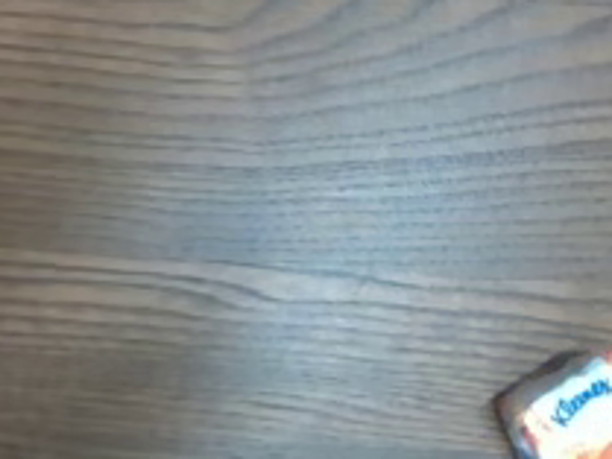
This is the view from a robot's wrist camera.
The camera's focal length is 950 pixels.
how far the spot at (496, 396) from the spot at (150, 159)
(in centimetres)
Approx. 17.6 cm
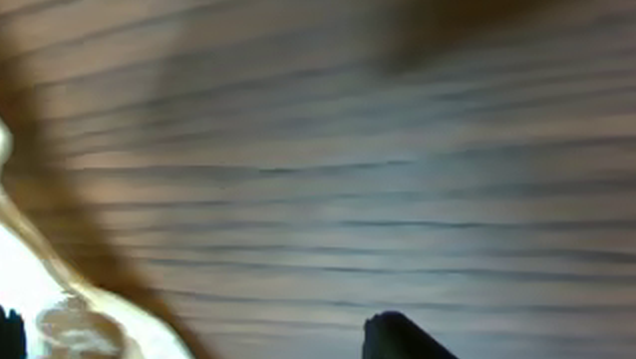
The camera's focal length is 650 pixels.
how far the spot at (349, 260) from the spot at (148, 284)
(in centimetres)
Approx. 5.1 cm
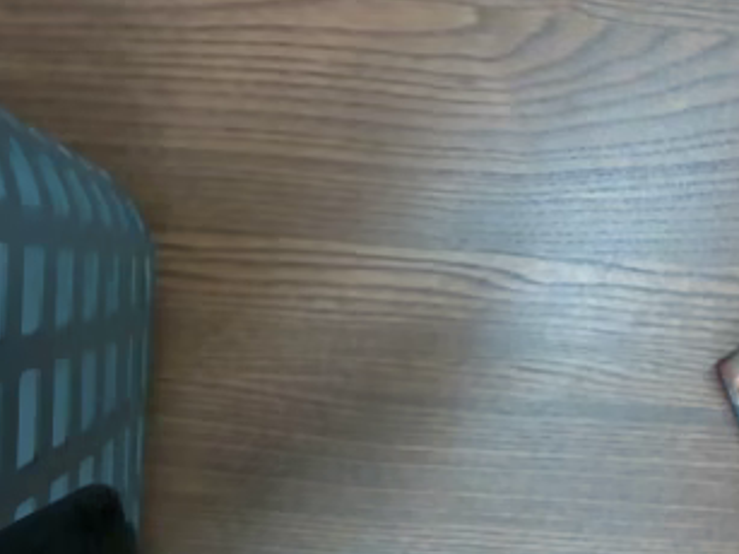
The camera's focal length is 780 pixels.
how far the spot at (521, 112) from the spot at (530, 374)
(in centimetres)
Approx. 13.2 cm
